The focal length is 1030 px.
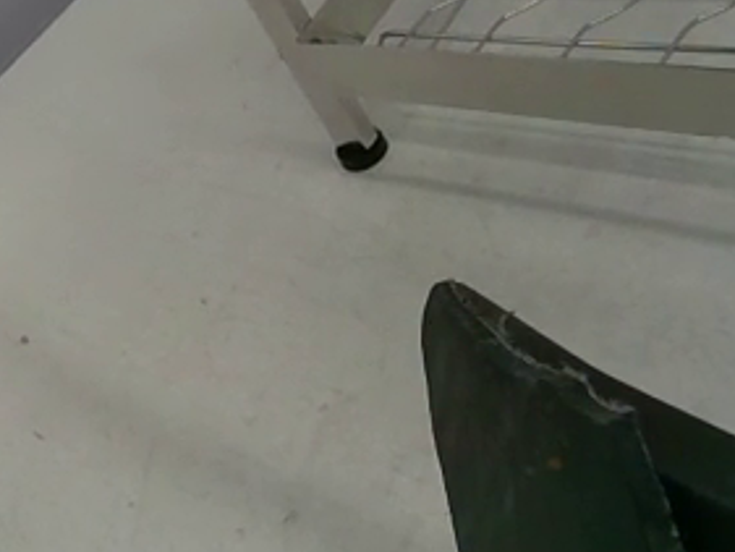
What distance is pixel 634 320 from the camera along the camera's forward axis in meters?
0.364

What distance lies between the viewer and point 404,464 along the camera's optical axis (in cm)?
36.5

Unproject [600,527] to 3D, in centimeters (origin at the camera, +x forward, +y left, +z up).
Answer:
(9.1, -1.9, -2.1)

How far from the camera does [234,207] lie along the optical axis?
0.497 meters

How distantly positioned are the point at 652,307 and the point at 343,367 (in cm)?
11.4

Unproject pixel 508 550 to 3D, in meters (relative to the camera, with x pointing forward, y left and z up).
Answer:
(0.117, -0.015, -0.029)

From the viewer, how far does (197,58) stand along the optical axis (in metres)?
0.607

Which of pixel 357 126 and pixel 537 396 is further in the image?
pixel 357 126

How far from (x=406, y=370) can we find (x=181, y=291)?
13.2cm

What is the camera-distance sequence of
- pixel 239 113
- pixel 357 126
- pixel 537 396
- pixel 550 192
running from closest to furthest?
pixel 537 396 → pixel 550 192 → pixel 357 126 → pixel 239 113

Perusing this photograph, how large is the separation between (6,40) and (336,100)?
429 millimetres

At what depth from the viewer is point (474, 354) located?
0.128 m

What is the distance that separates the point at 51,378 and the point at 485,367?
386mm

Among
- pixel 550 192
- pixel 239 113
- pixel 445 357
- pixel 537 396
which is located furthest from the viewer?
pixel 239 113

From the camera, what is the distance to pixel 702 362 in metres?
0.344

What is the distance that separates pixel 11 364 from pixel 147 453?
117mm

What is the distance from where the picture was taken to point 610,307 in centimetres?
37.2

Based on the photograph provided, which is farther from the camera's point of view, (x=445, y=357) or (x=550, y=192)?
(x=550, y=192)

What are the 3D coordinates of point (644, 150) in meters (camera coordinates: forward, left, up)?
(0.411, -0.105, 0.049)

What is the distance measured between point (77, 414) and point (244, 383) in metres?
0.085

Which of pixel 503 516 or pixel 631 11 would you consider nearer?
pixel 503 516

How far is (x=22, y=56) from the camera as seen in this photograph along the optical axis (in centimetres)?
72.7

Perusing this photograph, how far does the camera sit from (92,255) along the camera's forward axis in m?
0.522
